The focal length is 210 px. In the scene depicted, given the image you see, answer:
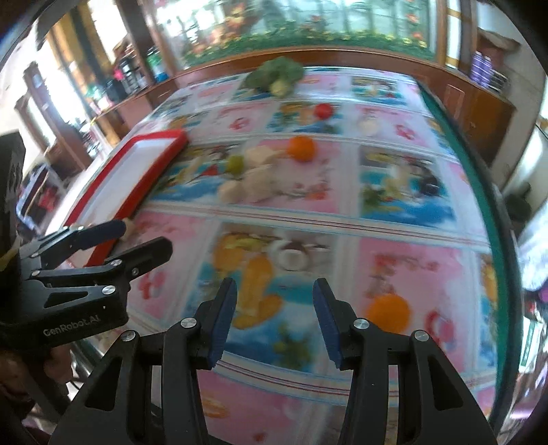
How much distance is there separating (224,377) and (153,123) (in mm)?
598

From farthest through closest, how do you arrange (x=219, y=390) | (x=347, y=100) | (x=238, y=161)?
1. (x=347, y=100)
2. (x=238, y=161)
3. (x=219, y=390)

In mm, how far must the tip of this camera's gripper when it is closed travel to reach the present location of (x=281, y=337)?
53

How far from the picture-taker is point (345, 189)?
218mm

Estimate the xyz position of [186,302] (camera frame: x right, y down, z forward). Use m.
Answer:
(-0.080, 0.070, 0.178)

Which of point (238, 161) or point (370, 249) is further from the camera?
point (238, 161)

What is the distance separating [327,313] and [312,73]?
1.793ft

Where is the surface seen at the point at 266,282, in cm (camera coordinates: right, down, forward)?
(-0.5, 4.7, 17.8)

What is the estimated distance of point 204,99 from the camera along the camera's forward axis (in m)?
0.468

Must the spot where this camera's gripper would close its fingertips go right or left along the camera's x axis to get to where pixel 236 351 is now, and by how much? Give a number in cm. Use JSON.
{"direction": "left", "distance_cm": 3.0}

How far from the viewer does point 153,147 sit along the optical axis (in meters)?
0.368

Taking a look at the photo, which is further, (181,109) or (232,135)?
(181,109)

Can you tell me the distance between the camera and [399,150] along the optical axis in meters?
0.240

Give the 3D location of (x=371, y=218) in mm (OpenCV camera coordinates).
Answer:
(98, -10, 193)

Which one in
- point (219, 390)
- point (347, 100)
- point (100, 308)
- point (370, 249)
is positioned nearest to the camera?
point (100, 308)

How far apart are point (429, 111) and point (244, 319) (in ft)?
1.627

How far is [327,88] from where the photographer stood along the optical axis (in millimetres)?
380

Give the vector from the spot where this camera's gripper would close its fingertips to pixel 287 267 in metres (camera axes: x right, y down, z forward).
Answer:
(0.013, -0.002, 0.054)

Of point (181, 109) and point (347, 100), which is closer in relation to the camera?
point (347, 100)

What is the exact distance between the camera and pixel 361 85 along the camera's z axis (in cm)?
36.6

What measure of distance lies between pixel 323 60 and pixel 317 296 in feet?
4.176

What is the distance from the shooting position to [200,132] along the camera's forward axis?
1.164 feet

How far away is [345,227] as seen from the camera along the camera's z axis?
193mm

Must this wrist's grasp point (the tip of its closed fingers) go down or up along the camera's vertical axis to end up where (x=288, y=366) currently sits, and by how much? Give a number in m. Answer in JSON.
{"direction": "down", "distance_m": 0.068}

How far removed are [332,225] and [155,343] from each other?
6.90 inches

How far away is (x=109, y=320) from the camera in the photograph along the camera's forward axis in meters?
0.069

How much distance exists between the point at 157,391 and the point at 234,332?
101 mm
